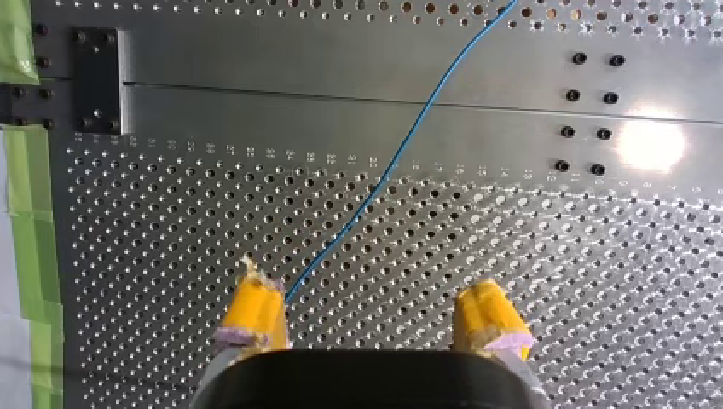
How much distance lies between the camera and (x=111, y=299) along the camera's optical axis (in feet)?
1.815

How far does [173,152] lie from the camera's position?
50.5 centimetres

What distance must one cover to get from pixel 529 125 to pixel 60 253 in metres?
0.493

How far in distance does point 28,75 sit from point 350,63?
12.72 inches

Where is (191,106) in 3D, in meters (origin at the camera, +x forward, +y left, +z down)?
(0.492, 0.164, -0.107)

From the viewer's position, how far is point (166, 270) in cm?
53.5

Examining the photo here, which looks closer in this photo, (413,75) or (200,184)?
(413,75)

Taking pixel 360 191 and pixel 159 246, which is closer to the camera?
pixel 360 191

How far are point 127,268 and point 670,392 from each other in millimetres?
552

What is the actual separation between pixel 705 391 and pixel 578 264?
0.170m

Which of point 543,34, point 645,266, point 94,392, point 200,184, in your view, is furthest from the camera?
point 94,392

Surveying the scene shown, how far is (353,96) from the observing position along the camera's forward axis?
0.466 meters

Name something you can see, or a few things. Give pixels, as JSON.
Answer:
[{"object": "cable", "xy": [399, 152]}]

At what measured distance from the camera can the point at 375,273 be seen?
501 millimetres

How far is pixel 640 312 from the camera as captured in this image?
0.470 m

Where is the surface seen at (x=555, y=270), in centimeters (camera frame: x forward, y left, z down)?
(47.4, -17.6, 4.7)

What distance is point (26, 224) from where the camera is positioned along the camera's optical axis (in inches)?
21.61

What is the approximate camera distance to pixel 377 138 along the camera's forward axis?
471mm
